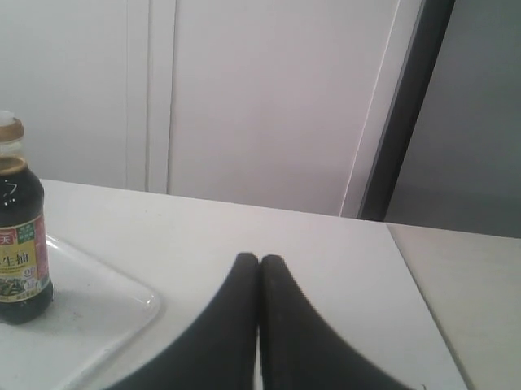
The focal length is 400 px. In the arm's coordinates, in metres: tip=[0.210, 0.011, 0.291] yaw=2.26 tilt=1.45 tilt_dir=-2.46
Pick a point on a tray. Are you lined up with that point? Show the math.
Tray: pixel (100, 308)
Spot straight below the gripper: below the picture
Error right in the picture ≈ -0.165 m
Error up in the picture ≈ 0.270 m
Picture right, in the arm's axes = (cos(yaw), sin(yaw)) = (cos(2.26), sin(2.26)) = (-0.636, 0.772)
Picture up, in the arm's axes = (-sin(yaw), cos(yaw)) = (-0.772, -0.636)
Move = error right · picture right + error up · picture up = -0.165 · (-0.636, 0.772) + 0.270 · (-0.772, -0.636) = (-0.104, -0.299) m
New position = tip + move = (0.210, 0.011) + (-0.104, -0.299) = (0.106, -0.288) m
Distance to move = √((-0.104)² + (-0.299)²) = 0.317 m
Lined up (within 0.02 m)? 0.317 ≥ 0.02, so no
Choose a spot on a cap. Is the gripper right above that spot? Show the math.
Cap: pixel (13, 123)
Spot straight below the gripper: below the picture
Error right in the picture ≈ -0.226 m
Error up in the picture ≈ 0.274 m
Picture right, in the arm's axes = (cos(yaw), sin(yaw)) = (cos(2.26), sin(2.26)) = (-0.636, 0.772)
Picture up, in the arm's axes = (-sin(yaw), cos(yaw)) = (-0.772, -0.636)
Move = error right · picture right + error up · picture up = -0.226 · (-0.636, 0.772) + 0.274 · (-0.772, -0.636) = (-0.068, -0.349) m
New position = tip + move = (0.210, 0.011) + (-0.068, -0.349) = (0.142, -0.338) m
Distance to move = √((-0.068)² + (-0.349)²) = 0.356 m
Lined up (within 0.02 m)? 0.356 ≥ 0.02, so no
